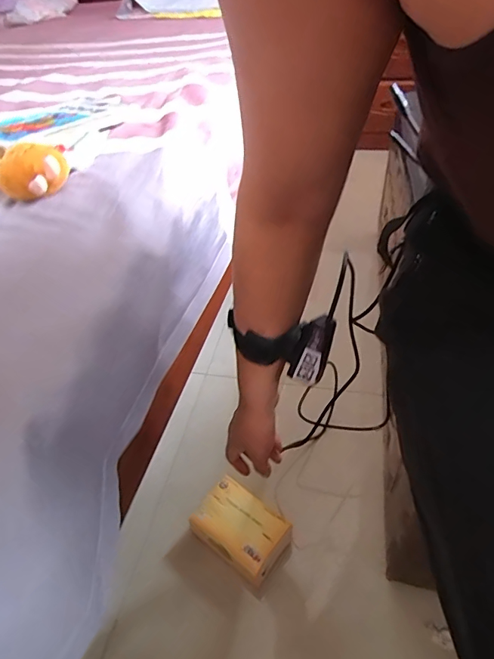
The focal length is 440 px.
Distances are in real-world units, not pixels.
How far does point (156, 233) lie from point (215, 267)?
0.490ft

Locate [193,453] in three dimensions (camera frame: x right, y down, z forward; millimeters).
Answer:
(-101, 235, 830)

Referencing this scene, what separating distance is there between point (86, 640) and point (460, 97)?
0.353 metres

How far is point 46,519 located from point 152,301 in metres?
0.203

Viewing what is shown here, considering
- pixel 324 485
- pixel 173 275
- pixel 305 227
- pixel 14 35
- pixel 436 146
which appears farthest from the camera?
pixel 14 35

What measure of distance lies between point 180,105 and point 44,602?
655 millimetres

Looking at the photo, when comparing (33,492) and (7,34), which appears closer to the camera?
(33,492)

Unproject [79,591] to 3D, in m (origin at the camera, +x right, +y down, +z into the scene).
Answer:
(-0.099, 0.154, 0.259)

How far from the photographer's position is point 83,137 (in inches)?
23.31

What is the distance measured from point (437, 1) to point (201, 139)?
1.561 ft

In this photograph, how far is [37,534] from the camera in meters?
0.241

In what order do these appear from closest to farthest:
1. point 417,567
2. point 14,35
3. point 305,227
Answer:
point 305,227
point 417,567
point 14,35

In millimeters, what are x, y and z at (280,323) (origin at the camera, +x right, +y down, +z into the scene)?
(33, -6, 429)

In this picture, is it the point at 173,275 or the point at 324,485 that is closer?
the point at 173,275

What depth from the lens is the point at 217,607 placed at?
679mm

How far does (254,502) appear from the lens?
26.83 inches

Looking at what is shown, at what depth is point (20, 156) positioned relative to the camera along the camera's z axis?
17.14 inches

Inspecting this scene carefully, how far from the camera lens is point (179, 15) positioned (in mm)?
1448

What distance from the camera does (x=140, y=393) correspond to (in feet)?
1.259

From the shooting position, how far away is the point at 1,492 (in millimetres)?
230

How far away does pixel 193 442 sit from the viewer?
0.844 meters

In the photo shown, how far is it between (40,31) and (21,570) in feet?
6.265

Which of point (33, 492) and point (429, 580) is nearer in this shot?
point (33, 492)
